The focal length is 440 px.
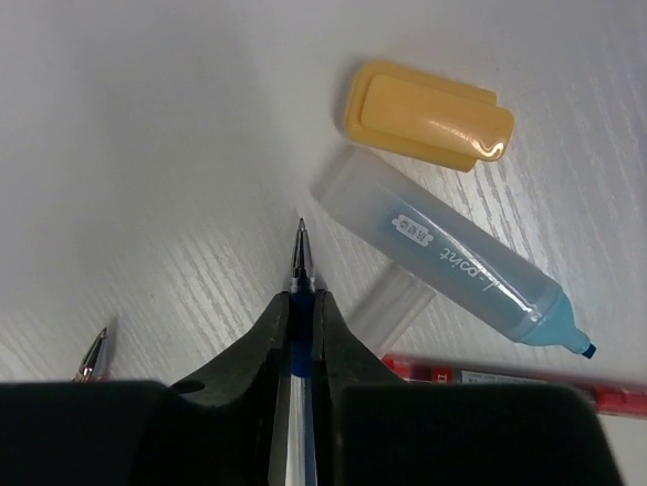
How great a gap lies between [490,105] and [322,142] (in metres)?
0.050

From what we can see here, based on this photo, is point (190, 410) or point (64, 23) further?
point (64, 23)

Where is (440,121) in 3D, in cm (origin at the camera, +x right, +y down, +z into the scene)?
(3.2, -3.3, 11.9)

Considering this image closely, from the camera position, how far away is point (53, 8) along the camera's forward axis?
0.430ft

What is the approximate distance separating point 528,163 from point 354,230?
2.28 inches

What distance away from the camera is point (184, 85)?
0.135m

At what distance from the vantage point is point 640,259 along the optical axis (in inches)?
5.58

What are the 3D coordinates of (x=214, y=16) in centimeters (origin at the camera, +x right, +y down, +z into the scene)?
(-3.3, -6.8, 12.9)

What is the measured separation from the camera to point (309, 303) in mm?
135

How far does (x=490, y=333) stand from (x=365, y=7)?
11.3cm

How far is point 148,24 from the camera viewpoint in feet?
0.429

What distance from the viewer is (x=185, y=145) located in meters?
0.140

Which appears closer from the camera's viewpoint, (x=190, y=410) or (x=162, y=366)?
(x=190, y=410)

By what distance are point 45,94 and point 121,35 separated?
0.032 m

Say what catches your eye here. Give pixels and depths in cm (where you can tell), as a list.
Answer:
- clear cap [390,308]
- thin blue pen [302,266]: 14.4 cm
- light-blue highlighter [462,269]: 13.3 cm
- red pen [634,403]: 14.9 cm

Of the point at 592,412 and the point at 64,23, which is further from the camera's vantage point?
the point at 64,23

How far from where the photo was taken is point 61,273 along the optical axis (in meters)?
0.154

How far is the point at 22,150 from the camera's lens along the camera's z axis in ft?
0.468
